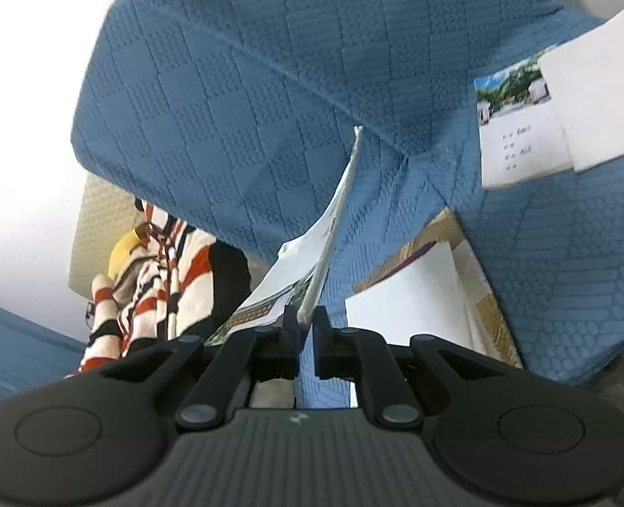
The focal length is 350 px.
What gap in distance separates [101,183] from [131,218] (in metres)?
0.247

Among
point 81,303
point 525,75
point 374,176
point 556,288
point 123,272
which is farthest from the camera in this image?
point 81,303

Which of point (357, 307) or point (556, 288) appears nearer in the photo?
point (556, 288)

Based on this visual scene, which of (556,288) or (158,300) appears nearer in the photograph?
(556,288)

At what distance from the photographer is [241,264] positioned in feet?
2.186

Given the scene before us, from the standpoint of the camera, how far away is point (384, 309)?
38.3 centimetres

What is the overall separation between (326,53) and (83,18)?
4.248 feet

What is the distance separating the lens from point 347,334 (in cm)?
9.6

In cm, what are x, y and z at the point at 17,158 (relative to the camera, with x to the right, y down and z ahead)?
(-160.0, -49.4, 130.4)

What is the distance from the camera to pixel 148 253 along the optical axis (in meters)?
1.323

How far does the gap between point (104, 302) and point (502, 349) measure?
1.550 metres

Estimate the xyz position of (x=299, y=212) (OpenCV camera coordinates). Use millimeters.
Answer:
(-21, -71, 590)

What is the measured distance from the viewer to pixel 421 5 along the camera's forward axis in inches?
12.78

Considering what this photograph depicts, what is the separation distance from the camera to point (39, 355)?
2.005 metres

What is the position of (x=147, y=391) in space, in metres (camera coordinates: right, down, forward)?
(-0.034, 0.029, 0.061)

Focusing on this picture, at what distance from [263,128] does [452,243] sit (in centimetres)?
30.4

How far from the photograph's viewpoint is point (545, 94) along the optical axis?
0.992 ft

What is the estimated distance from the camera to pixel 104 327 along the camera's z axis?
1.246 metres

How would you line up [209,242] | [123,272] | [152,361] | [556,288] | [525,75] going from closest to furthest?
[152,361]
[556,288]
[525,75]
[209,242]
[123,272]

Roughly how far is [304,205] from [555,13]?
1.694 ft

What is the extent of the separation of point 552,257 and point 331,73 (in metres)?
0.326

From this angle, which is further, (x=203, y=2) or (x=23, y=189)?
(x=23, y=189)

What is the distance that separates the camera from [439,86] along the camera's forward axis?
0.407 meters
